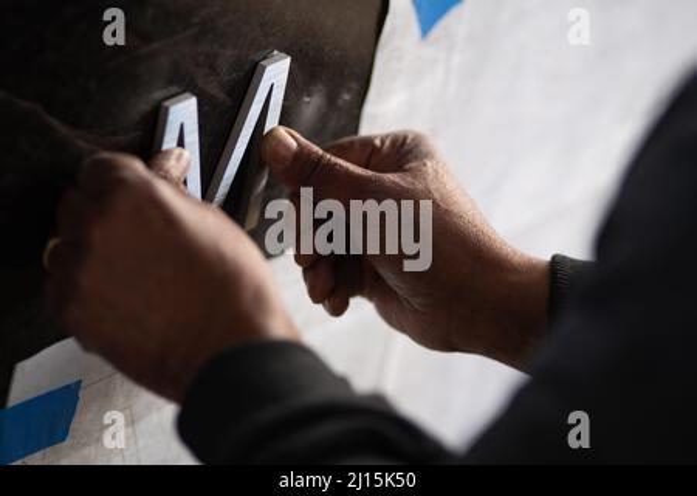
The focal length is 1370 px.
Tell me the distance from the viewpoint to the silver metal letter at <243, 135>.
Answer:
about 30.9 inches
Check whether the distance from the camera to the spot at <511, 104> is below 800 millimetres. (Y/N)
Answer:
N
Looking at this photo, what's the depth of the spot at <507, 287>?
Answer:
about 32.5 inches
